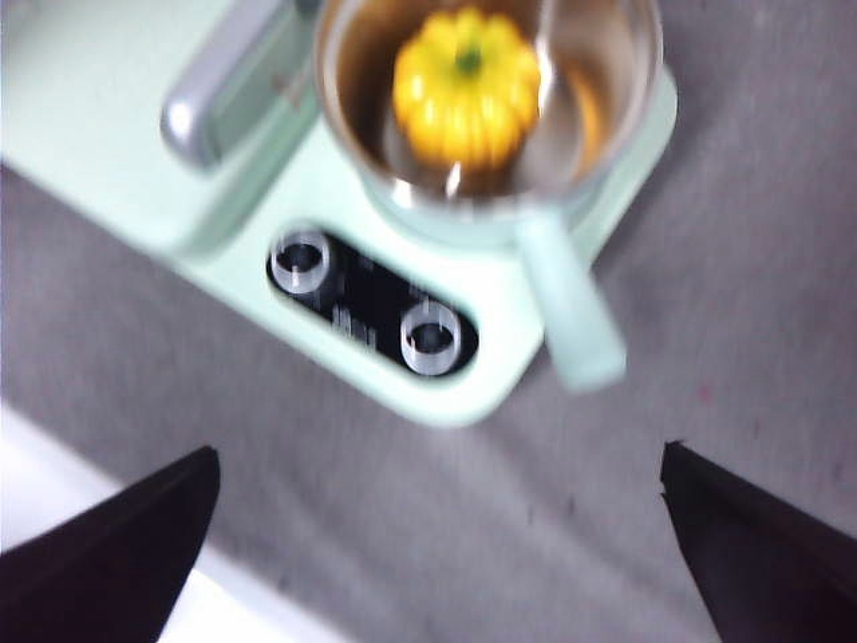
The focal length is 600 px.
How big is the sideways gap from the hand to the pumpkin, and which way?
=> 1.4cm to the right.
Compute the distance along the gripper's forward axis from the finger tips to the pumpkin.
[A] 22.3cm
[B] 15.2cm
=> [A] 22.3cm
